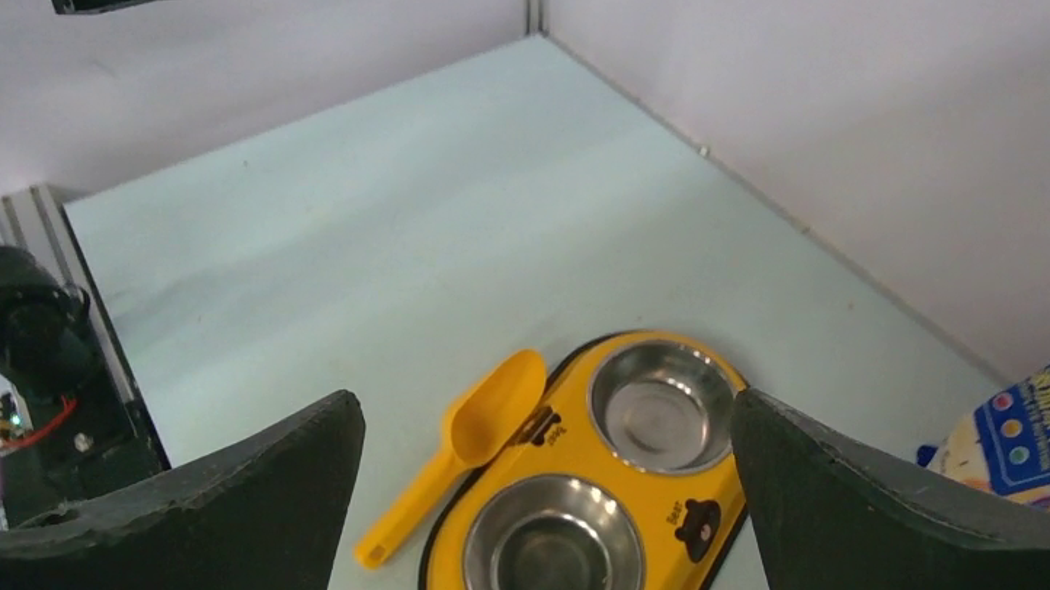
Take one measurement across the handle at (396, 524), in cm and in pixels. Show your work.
Physical size ≈ 10.7 cm
Edges: (363, 564), (452, 459)
Apparent size = √((452 − 363)² + (564 − 459)²) = 138 px
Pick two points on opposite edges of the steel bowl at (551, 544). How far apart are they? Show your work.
Physical size ≈ 13.8 cm
Edges: (463, 567), (643, 567)
Apparent size = 643 − 463 = 180 px
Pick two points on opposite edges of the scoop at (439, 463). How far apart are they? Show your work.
Physical size ≈ 22.6 cm
Edges: (355, 548), (543, 360)
Apparent size = √((543 − 355)² + (548 − 360)²) = 266 px
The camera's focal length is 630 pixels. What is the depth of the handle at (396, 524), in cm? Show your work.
Distance from the camera = focal length × physical size ÷ apparent size = 630 × 10.7 ÷ 138 = 48.8 cm
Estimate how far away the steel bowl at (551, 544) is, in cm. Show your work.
Distance from the camera = focal length × physical size ÷ apparent size = 630 × 13.8 ÷ 180 = 48.3 cm
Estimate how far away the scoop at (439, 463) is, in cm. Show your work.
Distance from the camera = focal length × physical size ÷ apparent size = 630 × 22.6 ÷ 266 = 53.5 cm
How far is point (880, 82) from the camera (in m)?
0.616
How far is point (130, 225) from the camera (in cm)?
72.6
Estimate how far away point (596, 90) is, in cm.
90.7
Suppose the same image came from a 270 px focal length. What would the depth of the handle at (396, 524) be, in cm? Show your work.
Distance from the camera = focal length × physical size ÷ apparent size = 270 × 10.7 ÷ 138 = 20.9 cm
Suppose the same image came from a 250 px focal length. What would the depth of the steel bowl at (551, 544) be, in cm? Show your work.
Distance from the camera = focal length × physical size ÷ apparent size = 250 × 13.8 ÷ 180 = 19.2 cm
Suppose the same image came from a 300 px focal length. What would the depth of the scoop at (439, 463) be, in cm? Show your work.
Distance from the camera = focal length × physical size ÷ apparent size = 300 × 22.6 ÷ 266 = 25.5 cm
